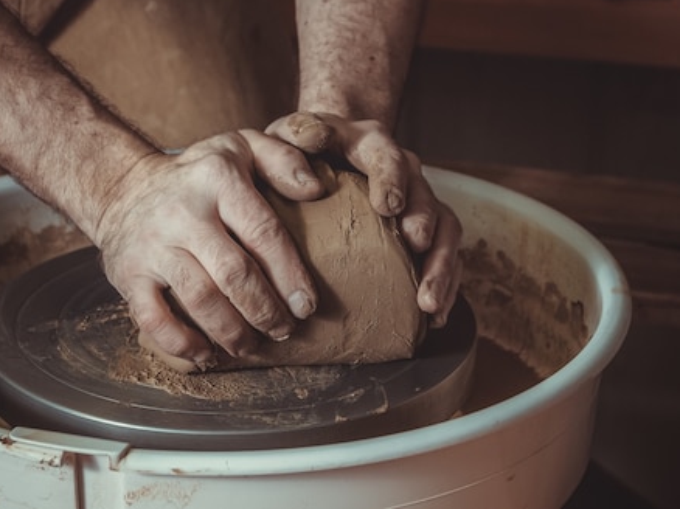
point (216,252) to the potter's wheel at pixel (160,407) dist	0.11 m
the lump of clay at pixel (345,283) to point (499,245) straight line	0.35 m
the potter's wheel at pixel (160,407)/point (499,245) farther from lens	point (499,245)
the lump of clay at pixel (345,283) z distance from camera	1.25 m
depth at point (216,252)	1.20 m
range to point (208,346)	1.24 m
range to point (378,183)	1.27 m
